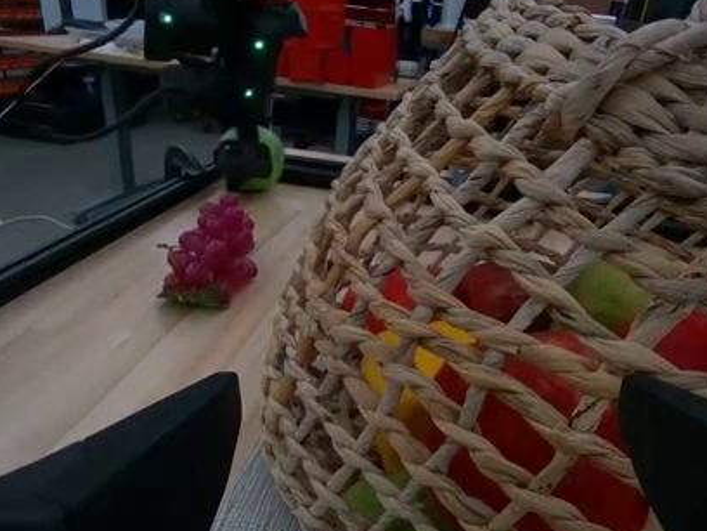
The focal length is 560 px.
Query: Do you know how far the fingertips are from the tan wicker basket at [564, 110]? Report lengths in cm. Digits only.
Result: 7.8
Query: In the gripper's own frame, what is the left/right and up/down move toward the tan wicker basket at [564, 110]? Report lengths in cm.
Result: right: 3.2, then up: 5.3
